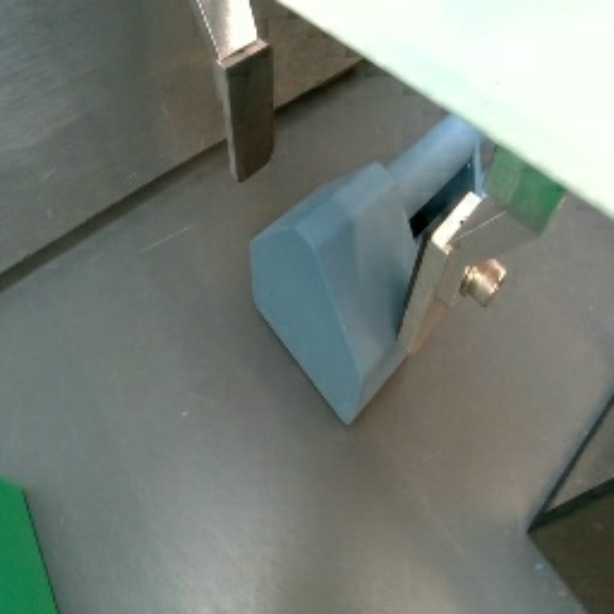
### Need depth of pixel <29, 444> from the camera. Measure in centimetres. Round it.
About 15 centimetres.

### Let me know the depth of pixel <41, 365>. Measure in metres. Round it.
Roughly 0.17 metres from the viewpoint.

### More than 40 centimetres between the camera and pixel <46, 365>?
no

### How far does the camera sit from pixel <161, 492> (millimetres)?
145 millimetres.

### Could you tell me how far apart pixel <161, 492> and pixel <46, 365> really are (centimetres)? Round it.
About 7 centimetres, straight-line.

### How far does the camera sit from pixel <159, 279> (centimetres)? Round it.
Estimated at 19 centimetres.

